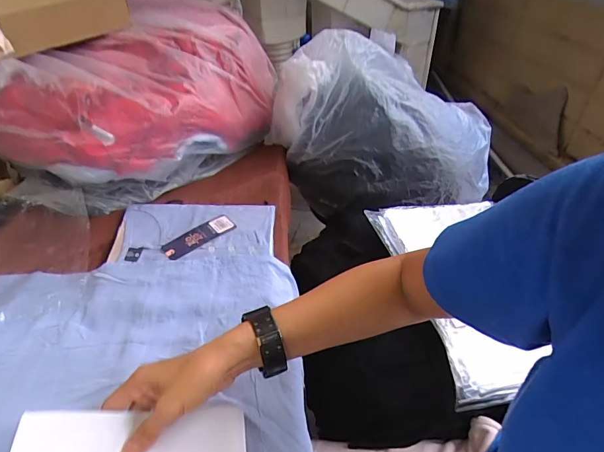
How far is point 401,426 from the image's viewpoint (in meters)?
0.495

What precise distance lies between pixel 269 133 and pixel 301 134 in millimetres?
101

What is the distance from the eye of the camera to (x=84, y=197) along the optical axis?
0.665m

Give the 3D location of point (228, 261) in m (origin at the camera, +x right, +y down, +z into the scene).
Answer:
(-0.112, 0.054, 0.589)

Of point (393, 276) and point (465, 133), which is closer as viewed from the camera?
point (393, 276)

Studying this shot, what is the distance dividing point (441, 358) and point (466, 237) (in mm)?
234

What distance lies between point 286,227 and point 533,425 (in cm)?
52.9

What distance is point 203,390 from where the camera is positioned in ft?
1.189

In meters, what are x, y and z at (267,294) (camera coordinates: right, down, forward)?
(-0.049, 0.099, 0.561)

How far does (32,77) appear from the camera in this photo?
22.46 inches

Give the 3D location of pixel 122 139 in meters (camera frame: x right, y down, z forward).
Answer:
(-0.276, -0.134, 0.593)

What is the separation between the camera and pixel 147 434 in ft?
1.167

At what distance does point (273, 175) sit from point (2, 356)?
505 millimetres

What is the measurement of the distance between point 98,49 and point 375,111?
0.503m

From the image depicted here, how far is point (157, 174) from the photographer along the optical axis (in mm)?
680

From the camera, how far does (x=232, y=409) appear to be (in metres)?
0.409

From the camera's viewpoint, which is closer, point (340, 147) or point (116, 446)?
point (116, 446)

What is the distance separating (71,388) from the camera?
0.467 metres

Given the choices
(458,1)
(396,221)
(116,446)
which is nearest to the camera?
(116,446)

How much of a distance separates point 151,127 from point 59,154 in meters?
0.137

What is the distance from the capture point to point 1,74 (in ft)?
1.862

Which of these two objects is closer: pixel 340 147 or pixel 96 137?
pixel 96 137

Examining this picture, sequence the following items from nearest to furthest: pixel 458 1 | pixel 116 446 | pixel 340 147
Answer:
pixel 116 446 < pixel 340 147 < pixel 458 1
